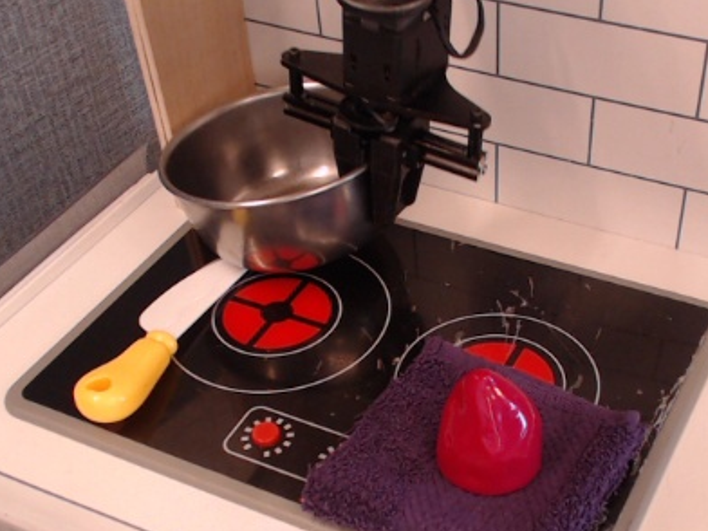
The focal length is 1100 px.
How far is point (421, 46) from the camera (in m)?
0.476
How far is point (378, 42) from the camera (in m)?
0.460
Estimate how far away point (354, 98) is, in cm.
48.1
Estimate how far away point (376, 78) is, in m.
0.471
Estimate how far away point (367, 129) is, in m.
0.499
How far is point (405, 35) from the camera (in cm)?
45.9
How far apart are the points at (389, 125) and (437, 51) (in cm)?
3.9
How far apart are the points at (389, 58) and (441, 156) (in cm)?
4.9
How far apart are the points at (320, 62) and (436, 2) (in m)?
0.061
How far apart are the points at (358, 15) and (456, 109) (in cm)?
5.6
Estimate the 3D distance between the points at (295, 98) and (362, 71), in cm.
5.0
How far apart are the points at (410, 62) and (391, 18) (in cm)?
3.0
